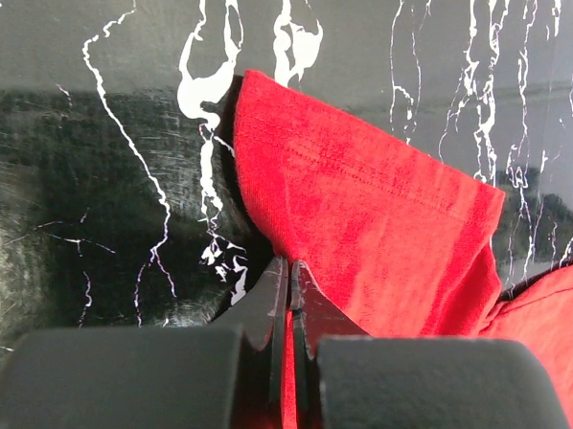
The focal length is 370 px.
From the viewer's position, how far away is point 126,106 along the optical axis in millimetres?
122

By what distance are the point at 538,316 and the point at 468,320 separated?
0.120 meters

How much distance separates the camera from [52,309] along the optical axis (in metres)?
0.119

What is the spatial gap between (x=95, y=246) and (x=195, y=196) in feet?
0.123

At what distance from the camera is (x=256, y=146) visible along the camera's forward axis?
146 millimetres

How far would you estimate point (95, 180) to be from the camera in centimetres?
12.1

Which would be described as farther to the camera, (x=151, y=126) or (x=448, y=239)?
(x=448, y=239)

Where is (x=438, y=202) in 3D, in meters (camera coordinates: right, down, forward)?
(0.085, -0.007, 0.207)

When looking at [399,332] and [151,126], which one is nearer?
[151,126]

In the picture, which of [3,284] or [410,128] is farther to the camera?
[410,128]

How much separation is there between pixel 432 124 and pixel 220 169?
0.124 m

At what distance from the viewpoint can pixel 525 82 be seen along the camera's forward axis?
24.5 centimetres

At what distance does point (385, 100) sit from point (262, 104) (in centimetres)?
7.0

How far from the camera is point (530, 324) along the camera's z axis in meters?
0.291

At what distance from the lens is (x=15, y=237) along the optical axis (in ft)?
0.367

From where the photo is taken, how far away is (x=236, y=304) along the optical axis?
9.5 cm

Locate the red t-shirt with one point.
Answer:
(371, 217)

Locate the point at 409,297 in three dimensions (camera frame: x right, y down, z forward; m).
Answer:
(0.070, 0.047, 0.209)
